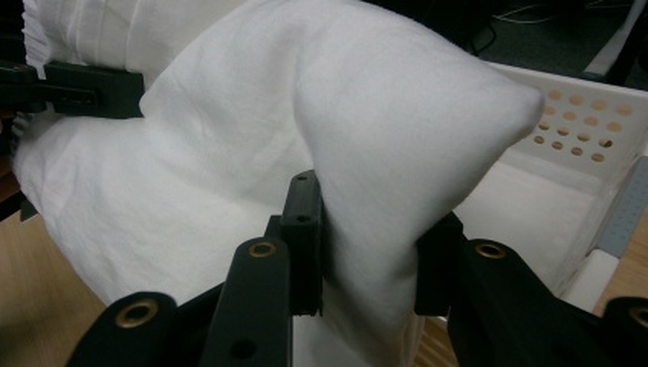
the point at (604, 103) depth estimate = 246 millimeters
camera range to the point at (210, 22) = 149 millimeters
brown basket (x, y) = No brown basket in this image
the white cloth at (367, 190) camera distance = 79 millimeters
